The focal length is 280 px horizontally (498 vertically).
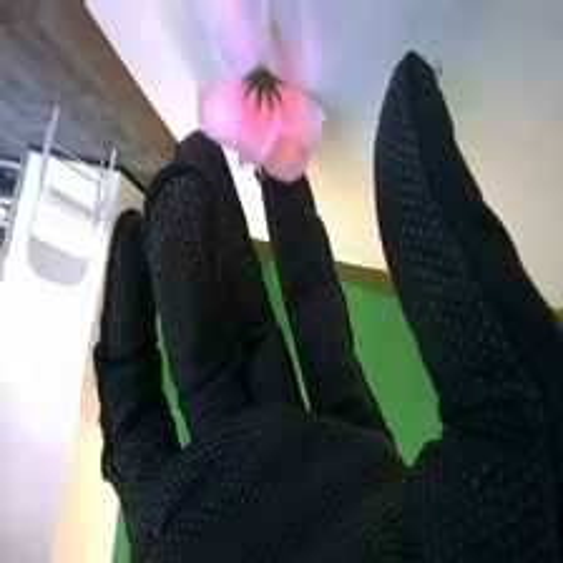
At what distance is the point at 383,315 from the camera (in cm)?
70.4

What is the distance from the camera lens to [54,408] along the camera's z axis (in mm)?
2211
